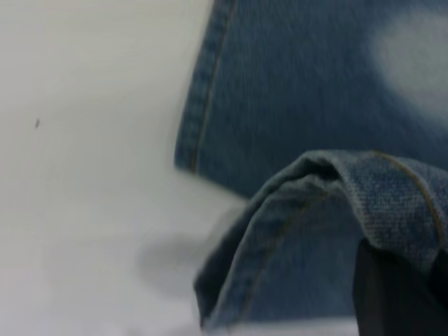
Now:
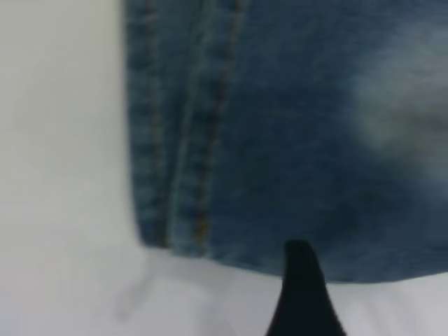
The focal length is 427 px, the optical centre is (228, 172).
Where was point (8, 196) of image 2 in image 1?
[64, 84]
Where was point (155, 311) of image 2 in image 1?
[150, 201]
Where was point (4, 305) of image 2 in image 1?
[25, 162]
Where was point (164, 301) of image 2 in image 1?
[161, 195]
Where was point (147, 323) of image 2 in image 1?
[140, 209]
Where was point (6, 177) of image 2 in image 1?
[69, 71]
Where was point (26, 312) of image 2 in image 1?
[41, 173]
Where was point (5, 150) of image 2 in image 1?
[76, 52]
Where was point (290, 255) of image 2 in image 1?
on the gripper
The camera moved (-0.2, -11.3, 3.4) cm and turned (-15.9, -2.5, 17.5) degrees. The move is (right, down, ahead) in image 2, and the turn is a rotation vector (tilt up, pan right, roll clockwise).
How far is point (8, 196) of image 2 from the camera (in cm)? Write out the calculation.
Match in image 1: (64, 84)
Lens distortion: small
Without the rotation = (64, 84) rotated by (15.9, 2.5, -17.5) degrees = (33, 11)
Parallax in y = 11 - 196 = -185 px
Pixels from centre = 11 - 172 = -161 px
Depth = (focal length * move down - pixels from centre * move ahead) / parallax = (427 * (-11.3) - (-161) * 3.4) / (-185) = (-4825.1 - (-547.4)) / (-185) = -4277.7 / (-185) = 23.1 cm
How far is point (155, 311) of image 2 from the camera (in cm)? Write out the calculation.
Match in image 1: (150, 201)
Lens distortion: small
Without the rotation = (150, 201) rotated by (15.9, 2.5, -17.5) degrees = (162, 103)
Parallax in y = 103 - 311 = -208 px
Pixels from centre = 103 - 172 = -69 px
Depth = (focal length * move down - pixels from centre * move ahead) / parallax = (427 * (-11.3) - (-69) * 3.4) / (-208) = (-4825.1 - (-234.6)) / (-208) = -4590.5 / (-208) = 22.1 cm
